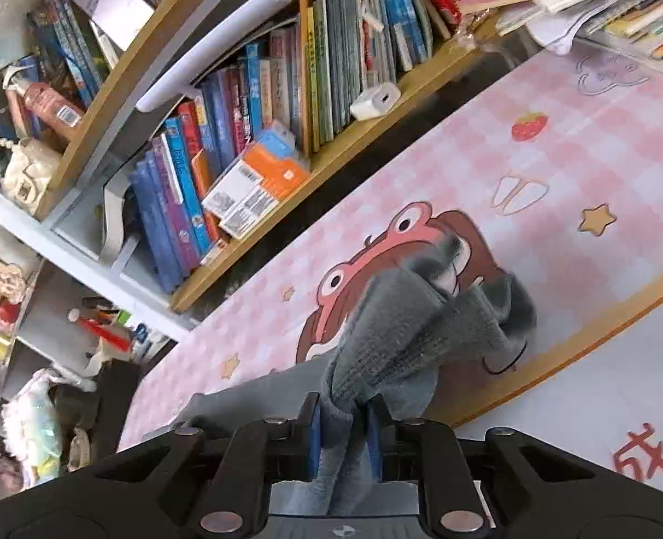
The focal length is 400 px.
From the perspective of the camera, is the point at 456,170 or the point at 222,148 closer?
the point at 456,170

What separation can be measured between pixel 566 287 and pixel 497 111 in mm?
231

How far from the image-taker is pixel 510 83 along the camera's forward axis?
1.209 feet

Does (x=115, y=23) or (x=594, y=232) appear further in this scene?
(x=115, y=23)

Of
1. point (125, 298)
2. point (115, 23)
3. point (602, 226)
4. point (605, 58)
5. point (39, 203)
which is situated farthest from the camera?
point (125, 298)

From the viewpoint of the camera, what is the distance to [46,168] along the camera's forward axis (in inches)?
18.39

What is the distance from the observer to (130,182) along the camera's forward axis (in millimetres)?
574

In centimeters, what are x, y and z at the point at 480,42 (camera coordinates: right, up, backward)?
(16.3, 25.6, -38.2)

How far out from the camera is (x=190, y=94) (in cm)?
46.8

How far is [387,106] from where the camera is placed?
1.474ft

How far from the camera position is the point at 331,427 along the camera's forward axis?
0.383ft

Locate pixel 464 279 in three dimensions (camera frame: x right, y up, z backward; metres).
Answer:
(0.090, -0.006, -0.266)

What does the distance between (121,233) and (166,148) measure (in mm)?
149

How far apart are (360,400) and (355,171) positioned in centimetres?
45.4

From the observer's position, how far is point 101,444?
1.947 ft

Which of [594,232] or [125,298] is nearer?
[594,232]

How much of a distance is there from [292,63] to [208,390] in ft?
1.39

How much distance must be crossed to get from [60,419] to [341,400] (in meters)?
0.74

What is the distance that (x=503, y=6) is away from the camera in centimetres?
33.8

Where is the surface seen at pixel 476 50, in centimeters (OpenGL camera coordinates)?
(15.9, 24.9, -39.0)

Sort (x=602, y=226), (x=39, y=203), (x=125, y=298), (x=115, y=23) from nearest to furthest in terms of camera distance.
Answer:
(x=602, y=226) → (x=115, y=23) → (x=39, y=203) → (x=125, y=298)

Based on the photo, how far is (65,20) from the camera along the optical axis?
0.40 meters

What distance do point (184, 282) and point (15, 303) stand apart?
1.186 ft
